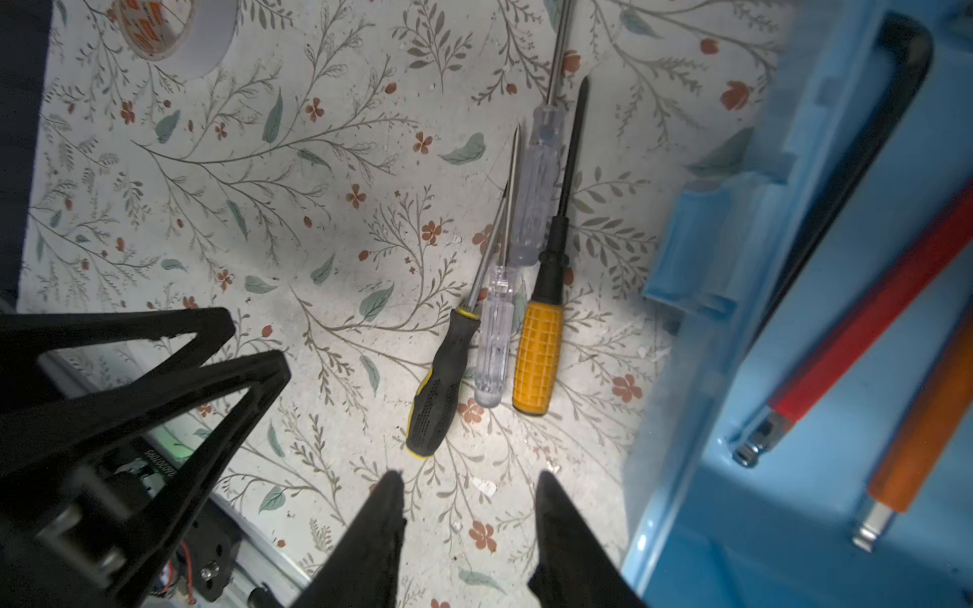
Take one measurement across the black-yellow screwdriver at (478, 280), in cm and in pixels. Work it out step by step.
Physical span ≈ 15.0 cm
Endpoints: (417, 456), (511, 186)
Span in the image = √((511 − 417)² + (456 − 186)²) = 286 px
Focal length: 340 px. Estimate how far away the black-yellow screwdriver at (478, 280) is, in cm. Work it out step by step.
Distance from the camera = focal length × physical span ÷ span in the image = 340 × 15.0 ÷ 286 = 17.8 cm
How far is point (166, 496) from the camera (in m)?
0.11
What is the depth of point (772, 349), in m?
0.15
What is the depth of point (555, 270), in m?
0.17
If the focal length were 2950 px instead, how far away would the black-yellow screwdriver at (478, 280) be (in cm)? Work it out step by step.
Distance from the camera = focal length × physical span ÷ span in the image = 2950 × 15.0 ÷ 286 = 154.7 cm
